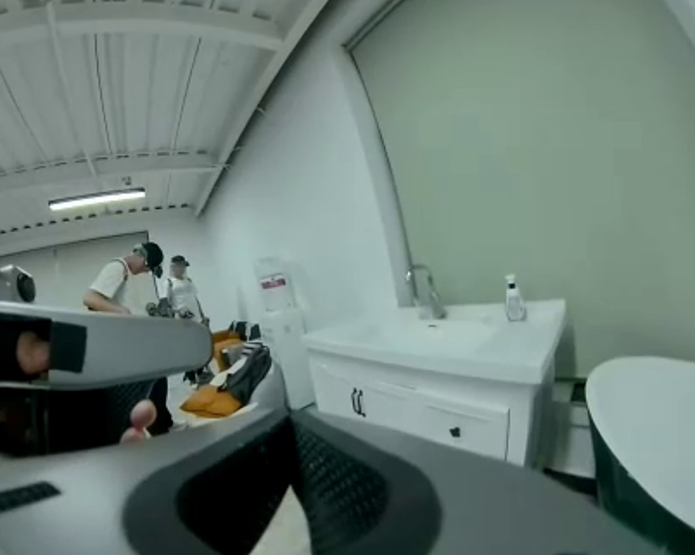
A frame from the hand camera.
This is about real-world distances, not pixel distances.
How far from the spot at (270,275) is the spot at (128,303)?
Just about 113 centimetres.
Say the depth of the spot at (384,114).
Approximately 144 centimetres.
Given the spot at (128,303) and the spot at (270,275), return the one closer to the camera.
That's the spot at (128,303).
